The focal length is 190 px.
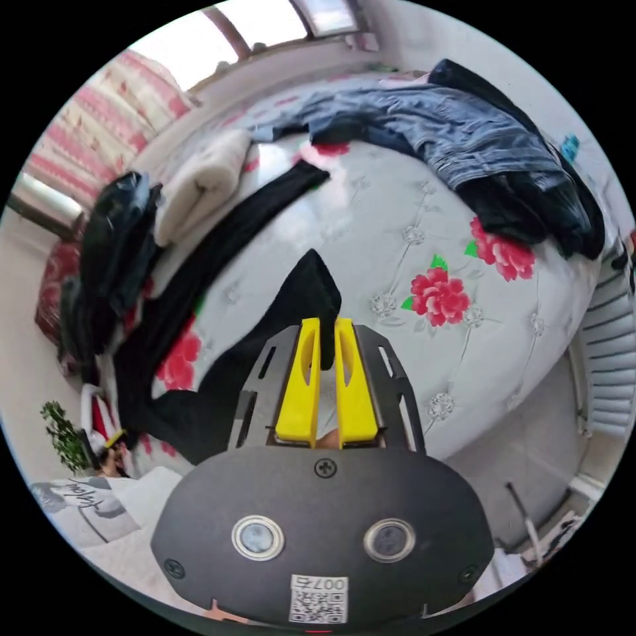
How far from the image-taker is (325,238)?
27.3cm

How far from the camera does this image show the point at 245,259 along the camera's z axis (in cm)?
30.9

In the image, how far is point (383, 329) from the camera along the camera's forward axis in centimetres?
22.7

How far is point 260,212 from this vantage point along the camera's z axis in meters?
0.323

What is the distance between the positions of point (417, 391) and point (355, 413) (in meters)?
0.178

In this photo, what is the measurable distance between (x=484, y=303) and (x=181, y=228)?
66.3cm

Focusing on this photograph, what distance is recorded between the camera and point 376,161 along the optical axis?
0.285 metres

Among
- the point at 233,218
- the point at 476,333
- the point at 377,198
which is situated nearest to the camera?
the point at 476,333

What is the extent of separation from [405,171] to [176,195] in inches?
19.59

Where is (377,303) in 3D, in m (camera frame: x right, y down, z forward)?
(0.076, -0.027, 0.235)

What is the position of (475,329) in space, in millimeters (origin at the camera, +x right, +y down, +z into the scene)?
(204, 7, 192)

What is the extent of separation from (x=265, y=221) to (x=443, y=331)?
13.77 inches

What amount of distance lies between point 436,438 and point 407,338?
13.6cm

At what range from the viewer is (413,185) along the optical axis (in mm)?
255

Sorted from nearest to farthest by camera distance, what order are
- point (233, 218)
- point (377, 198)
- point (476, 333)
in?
point (476, 333) < point (377, 198) < point (233, 218)

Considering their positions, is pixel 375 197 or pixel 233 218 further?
pixel 233 218

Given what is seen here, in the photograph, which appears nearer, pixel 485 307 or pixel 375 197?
pixel 485 307

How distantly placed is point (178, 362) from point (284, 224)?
347 millimetres

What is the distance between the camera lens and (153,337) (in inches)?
14.08

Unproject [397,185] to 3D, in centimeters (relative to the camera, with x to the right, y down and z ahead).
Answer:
(14.0, -25.0, 26.3)

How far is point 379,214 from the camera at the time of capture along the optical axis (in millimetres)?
259

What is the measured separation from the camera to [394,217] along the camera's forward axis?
252 mm
